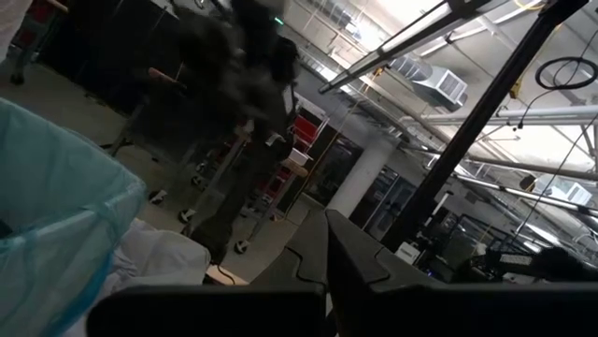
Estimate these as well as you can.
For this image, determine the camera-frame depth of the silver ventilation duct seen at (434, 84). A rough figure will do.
It's about 3.9 metres away.

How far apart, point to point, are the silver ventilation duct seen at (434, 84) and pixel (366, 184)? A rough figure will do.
Around 1.9 metres.

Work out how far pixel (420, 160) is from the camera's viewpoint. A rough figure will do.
Its depth is about 5.2 metres.

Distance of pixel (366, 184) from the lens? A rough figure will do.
I'd say 5.0 metres.

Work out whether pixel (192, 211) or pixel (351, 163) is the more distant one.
Pixel (351, 163).

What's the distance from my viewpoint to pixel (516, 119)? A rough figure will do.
3.6 metres.

